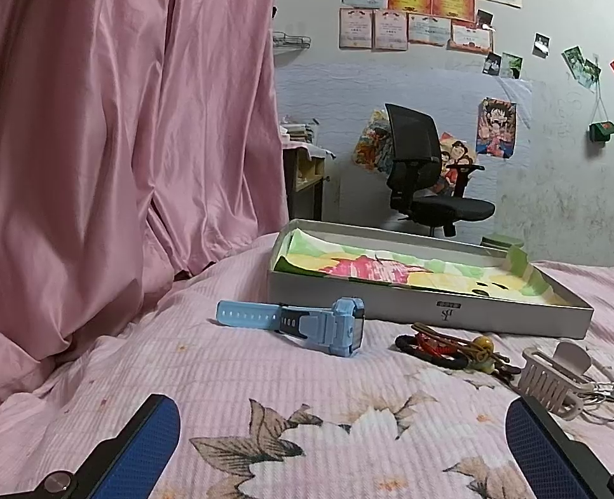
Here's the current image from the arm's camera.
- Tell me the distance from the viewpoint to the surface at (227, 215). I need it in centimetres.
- Estimated at 107.4 cm.
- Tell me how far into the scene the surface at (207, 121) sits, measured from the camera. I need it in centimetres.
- The surface at (207, 121) sits about 110.2 cm away.
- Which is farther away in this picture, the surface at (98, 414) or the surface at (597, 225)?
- Probably the surface at (597, 225).
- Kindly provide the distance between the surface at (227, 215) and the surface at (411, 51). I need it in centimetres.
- Somewhere around 172.8 cm.
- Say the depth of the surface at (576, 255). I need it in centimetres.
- I'd say 218.3 cm.
